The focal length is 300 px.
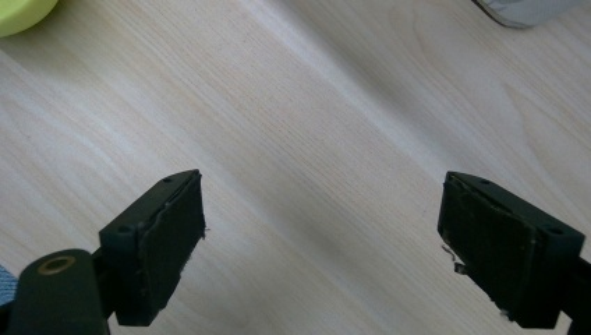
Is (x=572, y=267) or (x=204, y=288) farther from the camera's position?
(x=204, y=288)

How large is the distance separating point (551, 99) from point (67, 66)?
0.270 metres

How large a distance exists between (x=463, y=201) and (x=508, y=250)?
19 millimetres

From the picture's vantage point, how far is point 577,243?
6.1cm

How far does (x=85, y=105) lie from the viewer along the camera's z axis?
161 millimetres

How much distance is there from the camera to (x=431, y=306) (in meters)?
0.168

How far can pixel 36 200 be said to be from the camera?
0.524ft

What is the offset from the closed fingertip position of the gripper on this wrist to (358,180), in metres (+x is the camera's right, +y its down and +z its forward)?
(0.026, 0.001, 0.054)

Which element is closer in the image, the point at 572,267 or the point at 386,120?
the point at 572,267

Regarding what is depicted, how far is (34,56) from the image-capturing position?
16.1 cm

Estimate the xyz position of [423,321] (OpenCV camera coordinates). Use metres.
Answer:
(0.071, 0.086, 0.168)

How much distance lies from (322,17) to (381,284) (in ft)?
0.496

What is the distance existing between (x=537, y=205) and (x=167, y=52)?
22.4cm

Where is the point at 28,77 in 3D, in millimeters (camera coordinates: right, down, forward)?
(-142, -48, 161)

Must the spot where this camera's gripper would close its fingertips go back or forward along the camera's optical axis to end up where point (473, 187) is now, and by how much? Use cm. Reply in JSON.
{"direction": "back", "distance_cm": 2.9}

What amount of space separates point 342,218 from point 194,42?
12.5cm

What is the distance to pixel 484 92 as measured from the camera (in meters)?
0.171

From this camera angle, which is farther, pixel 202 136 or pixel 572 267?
pixel 202 136

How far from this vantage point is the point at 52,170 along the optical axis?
0.160 metres

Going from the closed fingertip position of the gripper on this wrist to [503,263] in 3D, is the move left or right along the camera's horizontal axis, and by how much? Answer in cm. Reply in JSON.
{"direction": "right", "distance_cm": 4.0}

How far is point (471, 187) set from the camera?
8.3cm

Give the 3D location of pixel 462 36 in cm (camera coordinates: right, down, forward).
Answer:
(9.5, -7.4, 17.1)

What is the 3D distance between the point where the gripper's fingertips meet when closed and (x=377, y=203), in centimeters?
6.7

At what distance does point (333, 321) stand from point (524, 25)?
191 mm

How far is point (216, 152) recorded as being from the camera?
16.4cm
